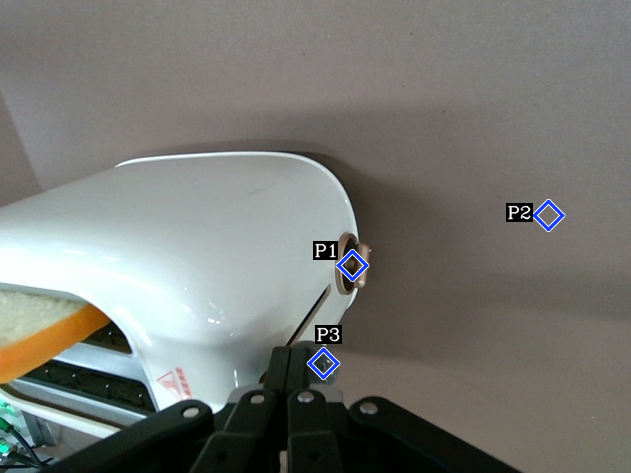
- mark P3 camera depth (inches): 6
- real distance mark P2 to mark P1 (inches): 5
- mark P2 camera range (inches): 9
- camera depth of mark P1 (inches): 9
